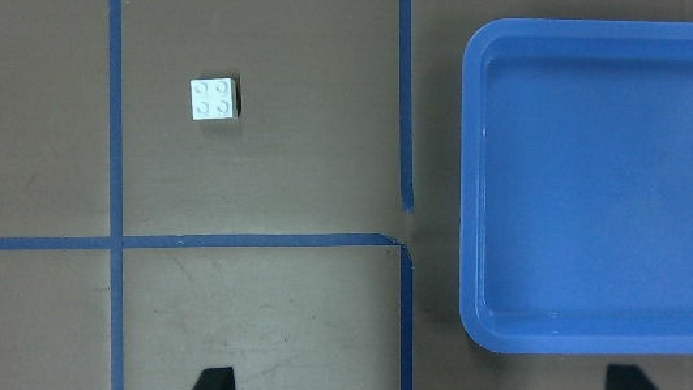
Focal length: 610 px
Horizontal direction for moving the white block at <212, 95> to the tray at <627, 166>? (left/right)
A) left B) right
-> B
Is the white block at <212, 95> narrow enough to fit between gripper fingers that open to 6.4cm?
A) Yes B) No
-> A
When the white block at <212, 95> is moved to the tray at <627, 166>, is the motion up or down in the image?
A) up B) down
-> B
